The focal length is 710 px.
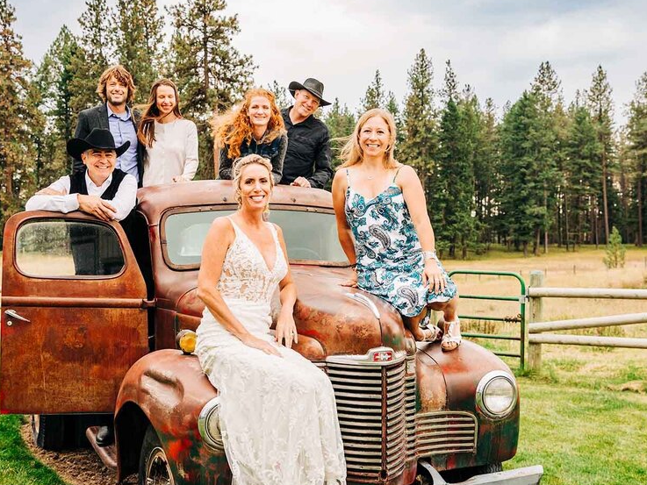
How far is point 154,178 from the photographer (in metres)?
6.18

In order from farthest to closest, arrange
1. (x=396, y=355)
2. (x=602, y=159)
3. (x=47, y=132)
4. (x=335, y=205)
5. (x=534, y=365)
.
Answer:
(x=602, y=159) > (x=47, y=132) > (x=534, y=365) > (x=335, y=205) > (x=396, y=355)

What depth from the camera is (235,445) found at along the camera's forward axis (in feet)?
10.9

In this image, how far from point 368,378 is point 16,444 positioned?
4.42m

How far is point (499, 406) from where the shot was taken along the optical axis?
4165 millimetres

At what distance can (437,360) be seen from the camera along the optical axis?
4.24 meters

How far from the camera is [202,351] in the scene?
372 centimetres

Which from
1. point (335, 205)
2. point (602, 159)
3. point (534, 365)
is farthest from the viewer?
point (602, 159)

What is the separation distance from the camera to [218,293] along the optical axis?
12.5 feet

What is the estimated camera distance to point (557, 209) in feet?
240

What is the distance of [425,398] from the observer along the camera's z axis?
13.2ft

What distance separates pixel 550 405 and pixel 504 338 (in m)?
1.88

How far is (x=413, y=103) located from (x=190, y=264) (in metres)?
53.5

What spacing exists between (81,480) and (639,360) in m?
9.81

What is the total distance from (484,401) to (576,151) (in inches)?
2728

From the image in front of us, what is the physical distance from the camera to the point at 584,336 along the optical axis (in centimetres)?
954

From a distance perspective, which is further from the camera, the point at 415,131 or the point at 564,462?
the point at 415,131

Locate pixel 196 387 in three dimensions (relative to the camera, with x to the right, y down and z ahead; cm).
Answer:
(-65, 74, 358)

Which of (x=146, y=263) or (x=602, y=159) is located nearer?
(x=146, y=263)

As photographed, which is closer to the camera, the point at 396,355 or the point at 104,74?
the point at 396,355

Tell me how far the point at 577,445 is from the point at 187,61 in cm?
3105

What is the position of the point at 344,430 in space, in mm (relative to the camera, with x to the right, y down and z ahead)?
(109, 971, 3625)

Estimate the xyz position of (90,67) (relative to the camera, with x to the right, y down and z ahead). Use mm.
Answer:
(-13045, -9838, 39849)
